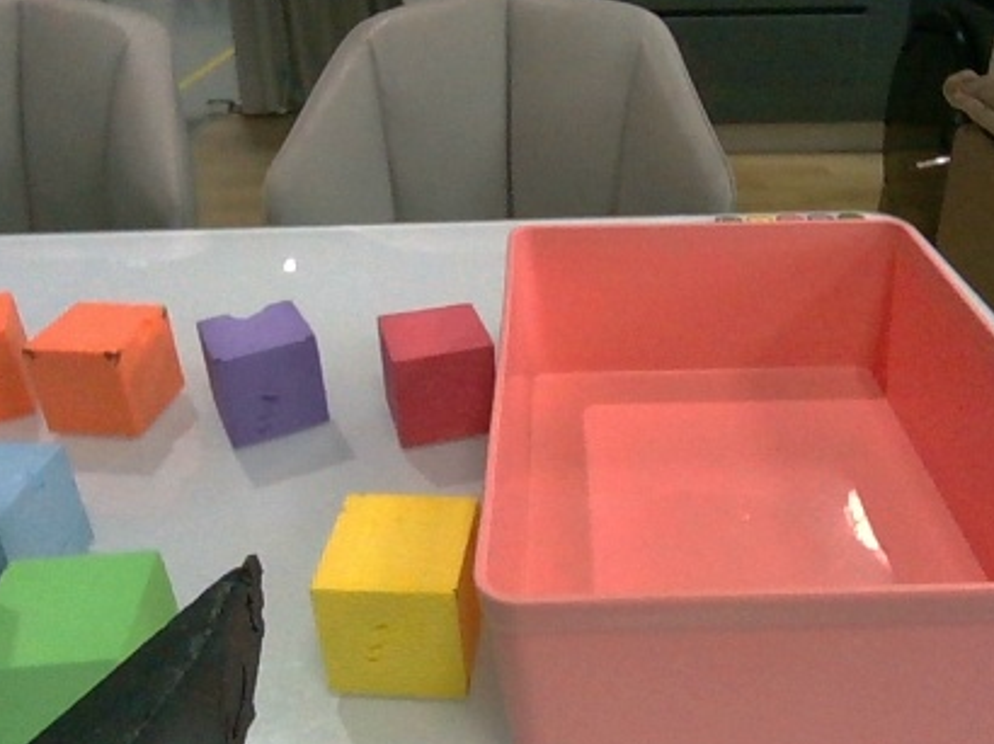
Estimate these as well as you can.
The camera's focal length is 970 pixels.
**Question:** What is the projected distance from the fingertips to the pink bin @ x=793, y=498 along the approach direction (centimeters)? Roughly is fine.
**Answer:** About 34 cm.

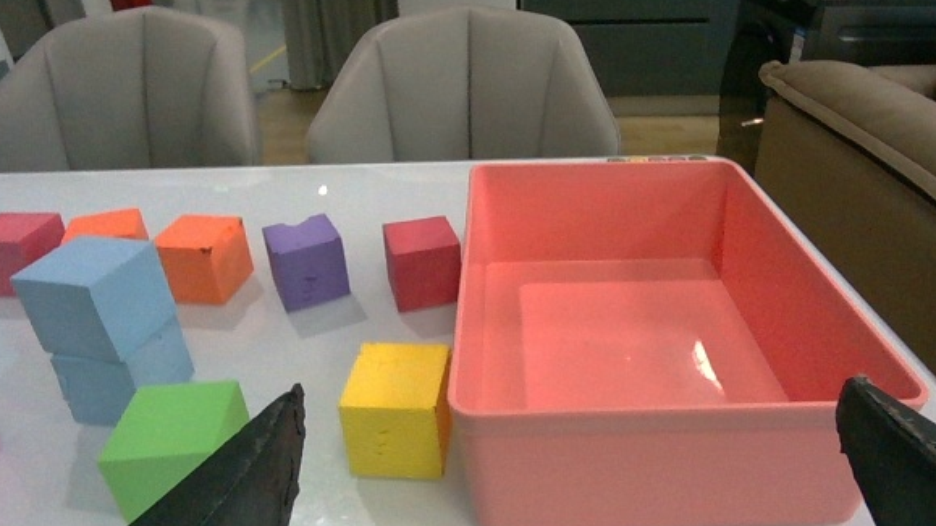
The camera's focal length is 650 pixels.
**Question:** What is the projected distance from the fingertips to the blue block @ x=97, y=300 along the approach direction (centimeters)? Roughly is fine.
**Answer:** About 25 cm.

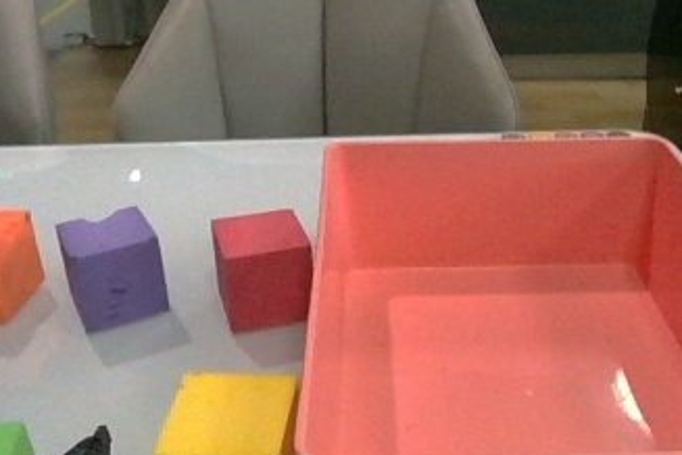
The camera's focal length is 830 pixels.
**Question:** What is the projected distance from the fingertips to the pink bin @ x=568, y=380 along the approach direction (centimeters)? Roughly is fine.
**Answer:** About 34 cm.

